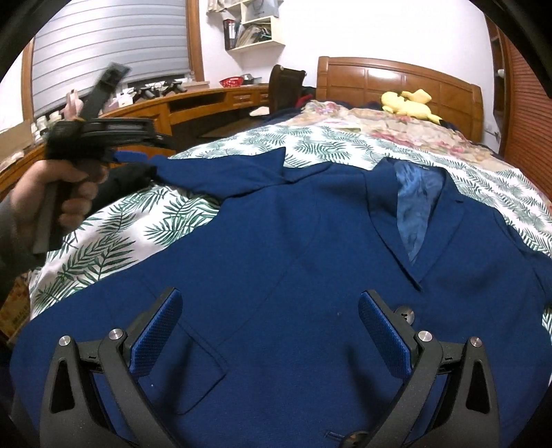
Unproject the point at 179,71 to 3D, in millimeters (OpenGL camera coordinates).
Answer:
(-771, 1350, -1320)

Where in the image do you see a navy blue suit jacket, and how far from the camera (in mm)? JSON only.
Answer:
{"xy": [293, 258], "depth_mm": 192}

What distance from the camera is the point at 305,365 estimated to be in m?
0.11

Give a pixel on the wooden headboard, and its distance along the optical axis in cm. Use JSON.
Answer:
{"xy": [396, 76], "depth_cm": 112.9}

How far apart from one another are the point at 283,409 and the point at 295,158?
18.97 inches

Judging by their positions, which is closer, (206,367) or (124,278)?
(206,367)

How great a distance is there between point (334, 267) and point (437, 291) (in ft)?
0.36

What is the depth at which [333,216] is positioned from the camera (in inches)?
9.55

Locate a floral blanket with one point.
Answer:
(362, 124)

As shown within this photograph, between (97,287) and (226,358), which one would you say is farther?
(97,287)

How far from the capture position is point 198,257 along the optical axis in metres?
0.20

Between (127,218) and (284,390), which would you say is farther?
(127,218)

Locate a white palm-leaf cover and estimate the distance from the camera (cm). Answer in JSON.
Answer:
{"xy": [114, 238], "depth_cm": 24.8}

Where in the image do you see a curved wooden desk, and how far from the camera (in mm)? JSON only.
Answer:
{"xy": [193, 103], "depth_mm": 1163}

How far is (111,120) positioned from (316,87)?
1.95 meters

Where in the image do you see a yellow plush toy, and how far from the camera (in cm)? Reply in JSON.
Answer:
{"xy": [410, 103], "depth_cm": 107.0}

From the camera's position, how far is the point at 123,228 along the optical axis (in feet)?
0.90

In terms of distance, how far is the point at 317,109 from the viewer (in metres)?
1.28

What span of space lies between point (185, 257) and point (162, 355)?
10.4cm

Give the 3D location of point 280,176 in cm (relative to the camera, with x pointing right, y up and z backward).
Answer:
(1.6, 8.2, -32.7)

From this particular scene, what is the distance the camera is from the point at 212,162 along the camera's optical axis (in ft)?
1.35

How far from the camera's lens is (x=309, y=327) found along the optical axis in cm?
13.6

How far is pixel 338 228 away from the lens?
22.6 centimetres
